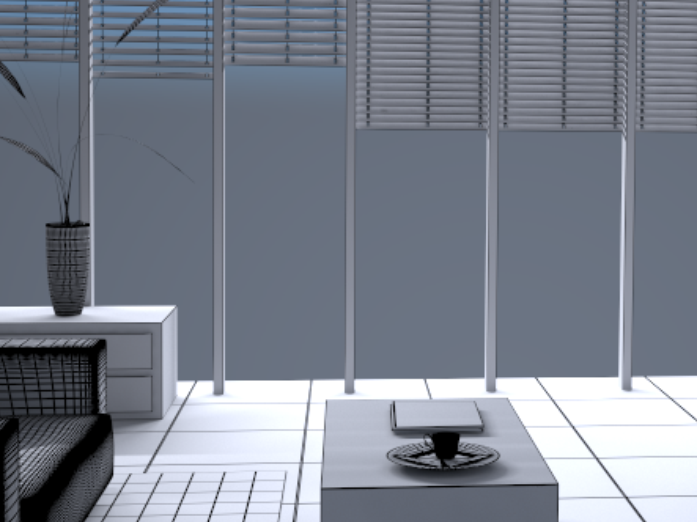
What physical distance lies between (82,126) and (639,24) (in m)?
2.87

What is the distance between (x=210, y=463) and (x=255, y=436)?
0.49 meters

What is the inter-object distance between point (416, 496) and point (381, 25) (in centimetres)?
374

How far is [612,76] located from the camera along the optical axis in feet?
23.2

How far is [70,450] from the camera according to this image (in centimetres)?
460

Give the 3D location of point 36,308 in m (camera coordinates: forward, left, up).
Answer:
(6.98, 1.51, -0.23)

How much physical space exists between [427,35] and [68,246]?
206cm

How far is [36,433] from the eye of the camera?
193 inches

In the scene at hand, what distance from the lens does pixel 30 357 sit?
5174mm

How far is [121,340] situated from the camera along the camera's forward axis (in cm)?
649

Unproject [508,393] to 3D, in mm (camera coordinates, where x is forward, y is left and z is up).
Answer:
(7061, -820, -677)

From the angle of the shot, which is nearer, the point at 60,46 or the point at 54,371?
the point at 54,371

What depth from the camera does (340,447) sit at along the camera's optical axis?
4.27 metres

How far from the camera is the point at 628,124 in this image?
700 centimetres

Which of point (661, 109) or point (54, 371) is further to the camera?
point (661, 109)

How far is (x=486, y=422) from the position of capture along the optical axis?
4.59 m

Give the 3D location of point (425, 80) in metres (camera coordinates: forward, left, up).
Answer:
(7.08, -0.40, 0.93)

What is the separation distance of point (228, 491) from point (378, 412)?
0.81 metres

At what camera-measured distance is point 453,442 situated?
400 cm

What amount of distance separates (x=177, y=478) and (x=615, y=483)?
5.52ft
